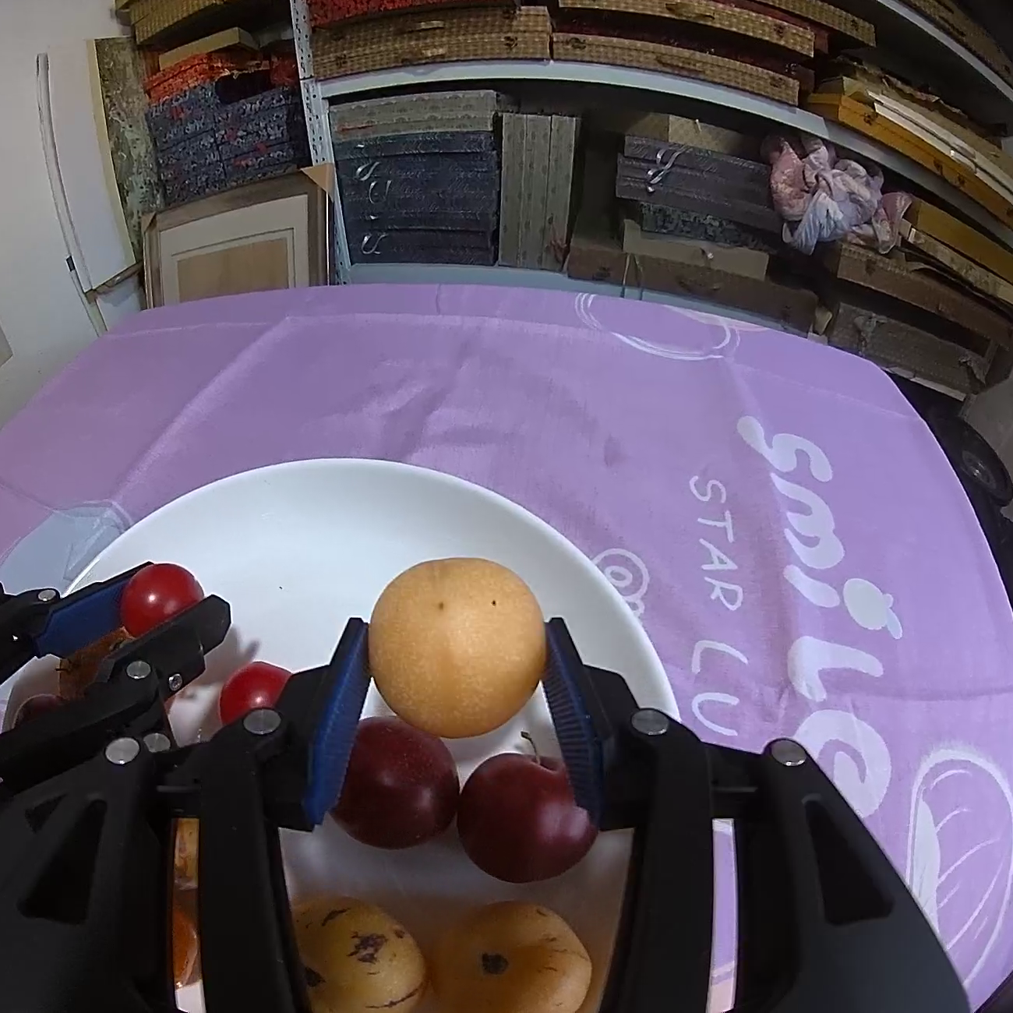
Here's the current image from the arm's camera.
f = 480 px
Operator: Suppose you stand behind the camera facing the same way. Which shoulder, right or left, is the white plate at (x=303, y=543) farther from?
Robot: right
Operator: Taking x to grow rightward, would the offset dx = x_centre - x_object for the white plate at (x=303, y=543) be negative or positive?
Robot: positive
